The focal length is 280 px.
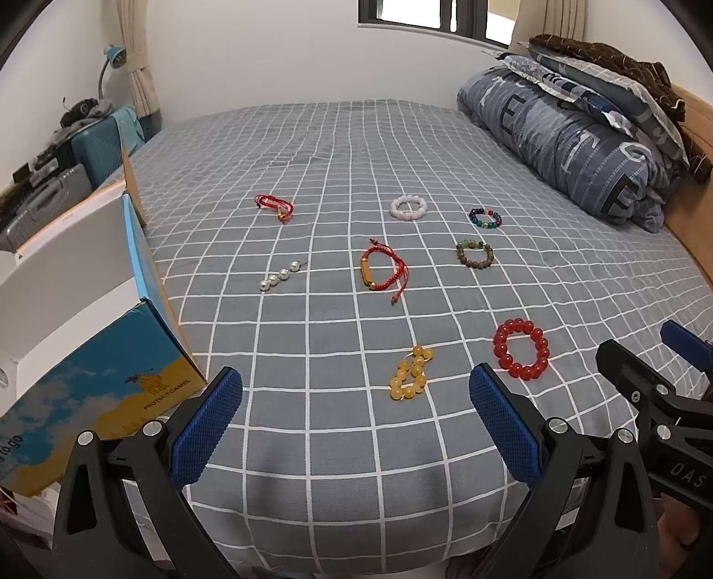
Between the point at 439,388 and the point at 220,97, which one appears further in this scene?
the point at 220,97

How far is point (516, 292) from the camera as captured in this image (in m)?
0.30

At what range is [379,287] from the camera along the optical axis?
0.986ft

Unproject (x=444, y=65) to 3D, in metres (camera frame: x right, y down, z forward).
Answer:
(0.381, -0.977, 0.890)

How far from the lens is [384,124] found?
86.6 cm

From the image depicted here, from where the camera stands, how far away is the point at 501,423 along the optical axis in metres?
0.08

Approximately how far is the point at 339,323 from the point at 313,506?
0.551ft

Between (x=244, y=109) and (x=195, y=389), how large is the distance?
120.4 cm

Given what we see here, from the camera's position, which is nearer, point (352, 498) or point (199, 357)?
point (352, 498)

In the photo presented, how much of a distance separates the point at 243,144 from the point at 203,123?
396 millimetres

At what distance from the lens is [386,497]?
0.506 ft

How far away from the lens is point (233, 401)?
0.10m

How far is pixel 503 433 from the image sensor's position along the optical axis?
0.251 ft

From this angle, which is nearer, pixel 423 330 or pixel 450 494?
pixel 450 494

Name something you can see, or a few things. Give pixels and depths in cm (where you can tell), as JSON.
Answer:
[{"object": "checked bedspread", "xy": [339, 144], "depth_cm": 73.2}, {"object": "yellow bead bracelet", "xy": [410, 373]}]

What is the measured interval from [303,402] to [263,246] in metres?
0.23

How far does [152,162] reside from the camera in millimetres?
708

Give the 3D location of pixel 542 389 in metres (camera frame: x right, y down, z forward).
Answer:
(0.177, 0.094, 0.213)
